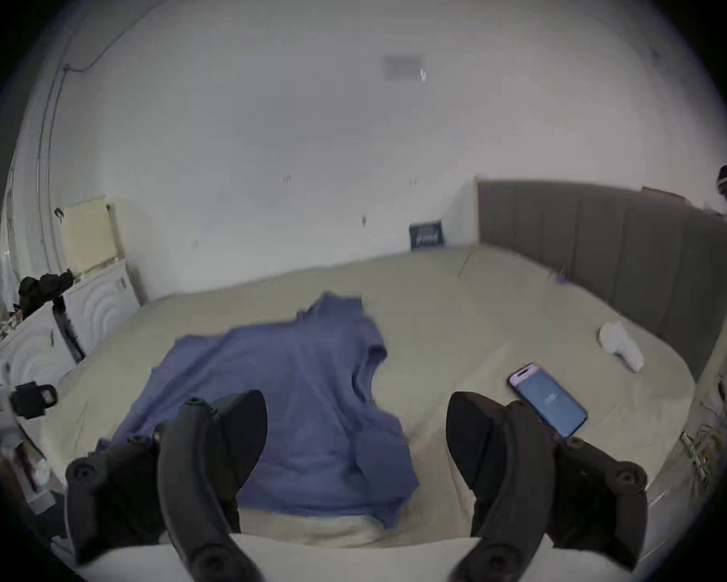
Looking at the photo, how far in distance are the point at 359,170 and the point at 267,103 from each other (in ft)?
2.013

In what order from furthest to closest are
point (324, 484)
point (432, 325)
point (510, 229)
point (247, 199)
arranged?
point (247, 199)
point (510, 229)
point (432, 325)
point (324, 484)

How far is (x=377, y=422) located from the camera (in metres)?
0.292

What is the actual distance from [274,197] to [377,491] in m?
1.182

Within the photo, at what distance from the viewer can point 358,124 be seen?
3.016 ft

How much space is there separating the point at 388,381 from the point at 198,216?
4.289ft

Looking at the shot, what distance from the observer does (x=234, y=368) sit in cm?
44.6

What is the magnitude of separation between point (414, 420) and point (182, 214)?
58.28 inches

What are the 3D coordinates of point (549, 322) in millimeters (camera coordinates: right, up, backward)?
(405, -70, -391)

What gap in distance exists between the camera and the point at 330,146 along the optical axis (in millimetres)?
960

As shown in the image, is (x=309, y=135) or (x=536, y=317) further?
(x=309, y=135)

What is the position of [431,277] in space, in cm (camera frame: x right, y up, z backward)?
(22.5, 4.4, -74.2)

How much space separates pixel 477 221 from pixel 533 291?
0.668 meters

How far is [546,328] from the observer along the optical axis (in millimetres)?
382

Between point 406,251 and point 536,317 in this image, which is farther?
point 406,251

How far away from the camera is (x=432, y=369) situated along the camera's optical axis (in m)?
0.382

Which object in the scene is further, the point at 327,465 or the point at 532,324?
the point at 532,324

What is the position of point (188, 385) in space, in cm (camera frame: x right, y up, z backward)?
(-39.3, -21.4, -39.2)

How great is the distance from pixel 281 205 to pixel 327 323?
0.781m

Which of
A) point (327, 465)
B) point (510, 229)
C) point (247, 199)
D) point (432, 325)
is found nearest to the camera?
point (327, 465)

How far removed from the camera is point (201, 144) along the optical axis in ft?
2.888

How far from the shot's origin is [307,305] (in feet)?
2.332

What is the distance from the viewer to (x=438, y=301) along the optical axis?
0.587 metres
